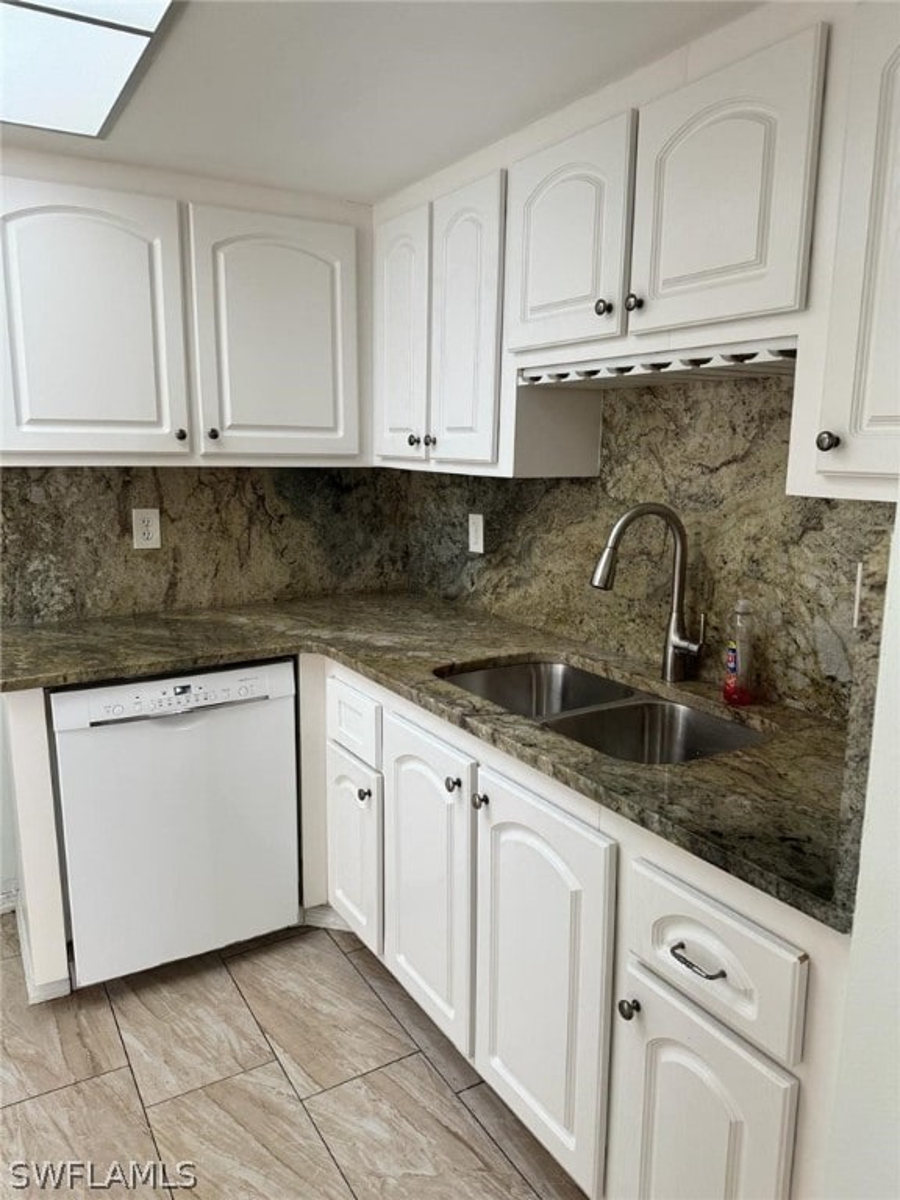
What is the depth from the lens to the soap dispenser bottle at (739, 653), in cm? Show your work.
Edges: (743, 600), (736, 706)
Real span parallel to the image plane ≈ 21.9 cm
Span in pixels = √((743 − 736)² + (706 − 600)²) = 106 px
Focal length ≈ 810 px
Depth = focal length × real span / span in pixels = 810 × 21.9 / 106 = 167.3 cm
